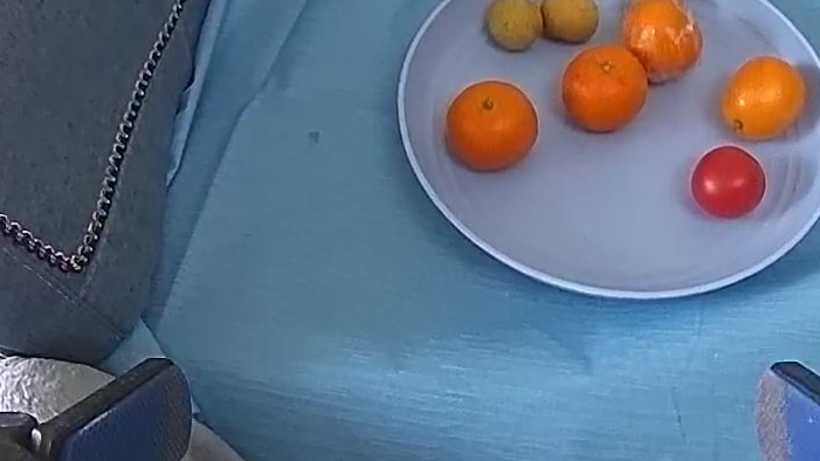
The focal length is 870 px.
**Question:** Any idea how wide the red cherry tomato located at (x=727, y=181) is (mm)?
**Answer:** 30 mm

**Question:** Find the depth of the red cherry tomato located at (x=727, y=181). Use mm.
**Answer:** 343 mm

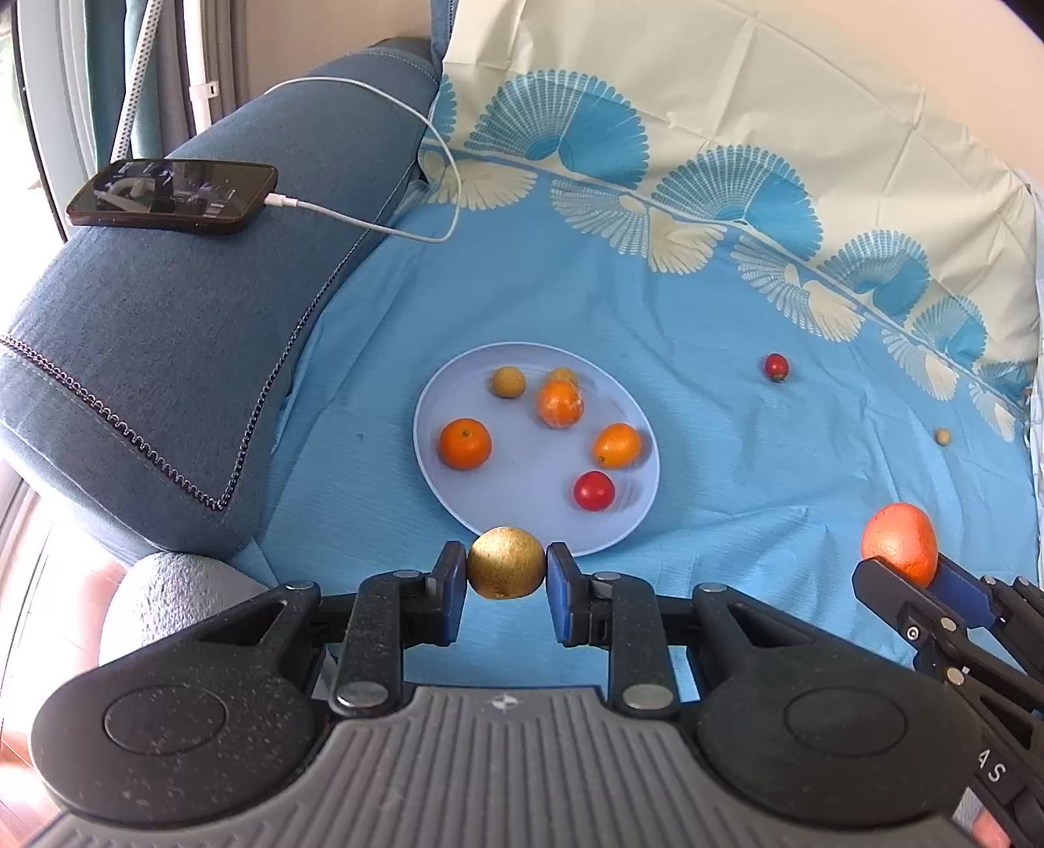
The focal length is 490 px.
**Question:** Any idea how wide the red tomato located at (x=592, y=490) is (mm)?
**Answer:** 31 mm

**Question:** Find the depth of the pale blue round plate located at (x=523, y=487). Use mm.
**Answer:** 358 mm

